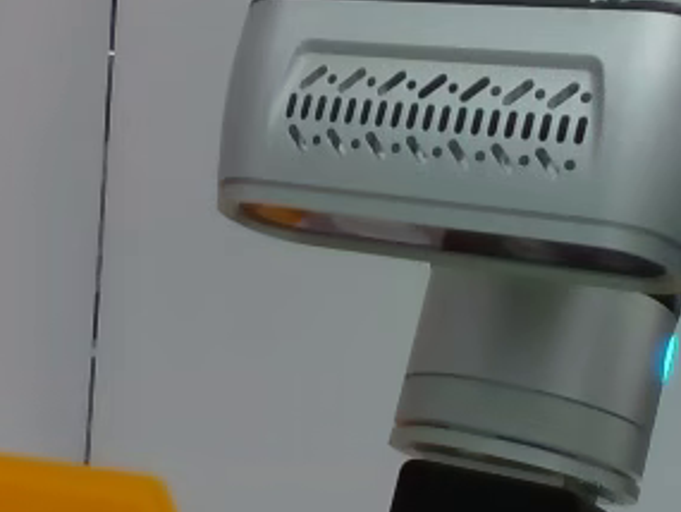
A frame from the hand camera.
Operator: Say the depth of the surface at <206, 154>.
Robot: Depth: 34.5 in.
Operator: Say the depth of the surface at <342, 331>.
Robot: Depth: 33.6 in.
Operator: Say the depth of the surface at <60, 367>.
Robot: Depth: 34.0 in.
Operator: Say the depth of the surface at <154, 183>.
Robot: Depth: 34.9 in.
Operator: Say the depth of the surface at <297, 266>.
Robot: Depth: 33.9 in.
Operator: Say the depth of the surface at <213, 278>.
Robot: Depth: 34.5 in.
